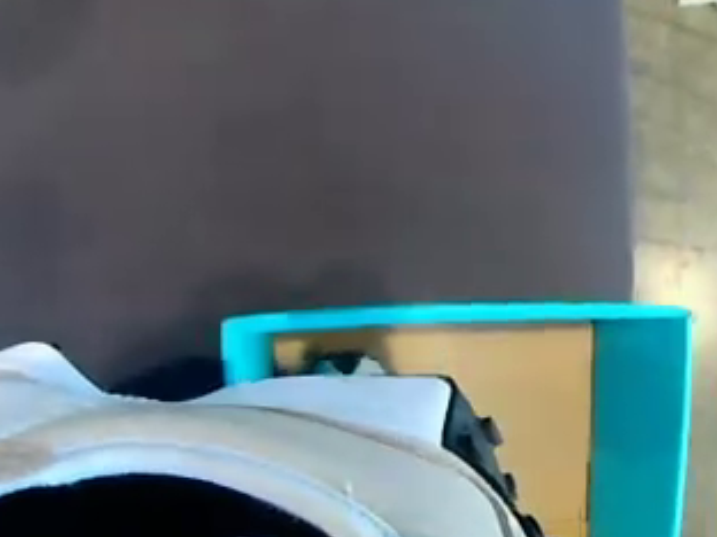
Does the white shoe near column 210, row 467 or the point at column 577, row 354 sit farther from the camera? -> The point at column 577, row 354 sits farther back.
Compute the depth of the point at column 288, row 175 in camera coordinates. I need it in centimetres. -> The point at column 288, row 175 sits about 41.1 centimetres away.
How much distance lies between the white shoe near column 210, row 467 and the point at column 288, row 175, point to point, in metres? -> Around 0.341 metres, point to point.
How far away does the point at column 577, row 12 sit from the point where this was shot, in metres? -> The camera is 0.432 metres from the point at column 577, row 12.
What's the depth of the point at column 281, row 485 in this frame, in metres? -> 0.085 metres.
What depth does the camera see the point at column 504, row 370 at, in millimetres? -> Roughly 398 millimetres from the viewpoint.
